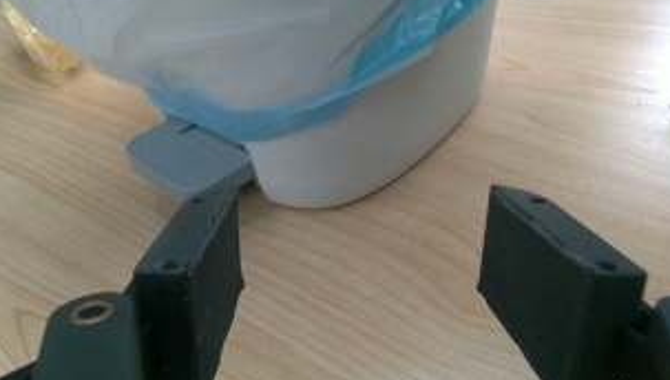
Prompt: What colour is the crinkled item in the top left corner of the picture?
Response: Yellow

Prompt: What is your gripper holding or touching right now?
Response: My gripper isn't holding anything; its jaws are open and empty.

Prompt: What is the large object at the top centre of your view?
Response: A bin with a liner

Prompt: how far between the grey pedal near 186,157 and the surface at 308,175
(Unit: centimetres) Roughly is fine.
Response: Approximately 6 centimetres.

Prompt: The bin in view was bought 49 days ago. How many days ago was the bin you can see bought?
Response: The bin was bought 49 days ago.

